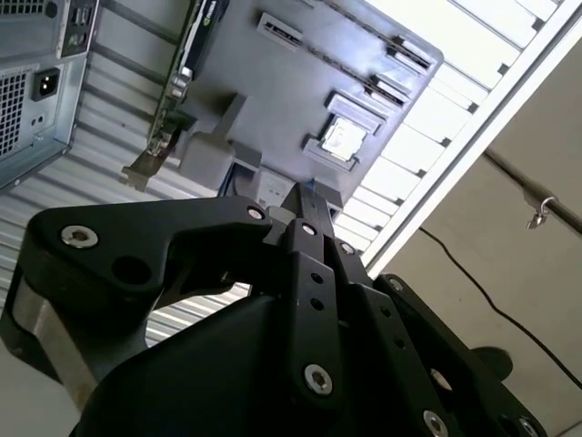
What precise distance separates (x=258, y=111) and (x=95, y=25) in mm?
157

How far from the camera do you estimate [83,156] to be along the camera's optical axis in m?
0.374

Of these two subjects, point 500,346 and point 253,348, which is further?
point 500,346

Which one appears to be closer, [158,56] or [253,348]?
[253,348]

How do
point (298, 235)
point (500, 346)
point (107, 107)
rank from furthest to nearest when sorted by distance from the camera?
point (500, 346), point (107, 107), point (298, 235)

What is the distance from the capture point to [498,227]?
4.522ft

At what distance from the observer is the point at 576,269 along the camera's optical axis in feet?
4.893

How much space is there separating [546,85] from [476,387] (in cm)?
134.4

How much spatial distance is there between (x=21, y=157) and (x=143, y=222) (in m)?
0.304

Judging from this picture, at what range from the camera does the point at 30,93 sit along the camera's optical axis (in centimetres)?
28.5

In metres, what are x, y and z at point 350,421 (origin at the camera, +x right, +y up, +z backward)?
(0.011, -0.037, -0.066)

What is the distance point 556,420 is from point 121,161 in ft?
9.065

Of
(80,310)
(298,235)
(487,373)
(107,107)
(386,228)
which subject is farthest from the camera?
(386,228)

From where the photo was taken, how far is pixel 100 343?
0.212 feet

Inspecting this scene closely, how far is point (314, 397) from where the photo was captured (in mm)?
59

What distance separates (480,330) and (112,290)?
1.947 metres

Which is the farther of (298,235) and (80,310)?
(298,235)

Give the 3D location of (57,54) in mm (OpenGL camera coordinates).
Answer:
(-175, 123, -268)

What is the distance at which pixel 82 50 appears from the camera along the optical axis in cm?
29.9

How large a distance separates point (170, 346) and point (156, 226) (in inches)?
1.19

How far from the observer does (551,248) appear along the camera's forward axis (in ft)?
4.705

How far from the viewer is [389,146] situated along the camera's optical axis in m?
0.365

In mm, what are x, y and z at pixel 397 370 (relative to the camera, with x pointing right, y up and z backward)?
(22, -31, -72)
